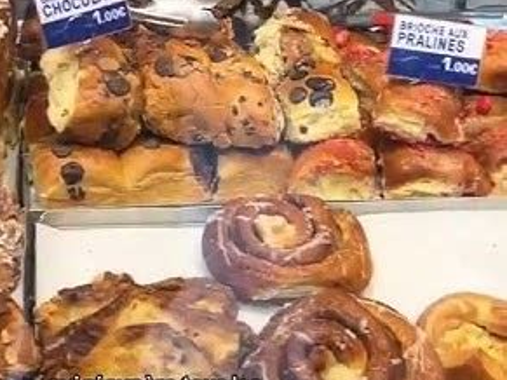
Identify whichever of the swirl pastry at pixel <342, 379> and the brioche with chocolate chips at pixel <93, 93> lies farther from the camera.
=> Looks like the brioche with chocolate chips.
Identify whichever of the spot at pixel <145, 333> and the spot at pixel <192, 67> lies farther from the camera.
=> Looks like the spot at pixel <192, 67>.
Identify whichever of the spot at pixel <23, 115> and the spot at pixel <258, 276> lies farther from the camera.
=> Looks like the spot at pixel <23, 115>.
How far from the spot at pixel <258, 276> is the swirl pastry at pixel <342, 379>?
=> Somewhere around 0.145 metres.
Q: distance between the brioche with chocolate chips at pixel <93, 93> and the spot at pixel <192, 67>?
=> Straight line: 0.097 metres.
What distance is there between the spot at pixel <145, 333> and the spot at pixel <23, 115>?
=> Close to 0.336 metres.
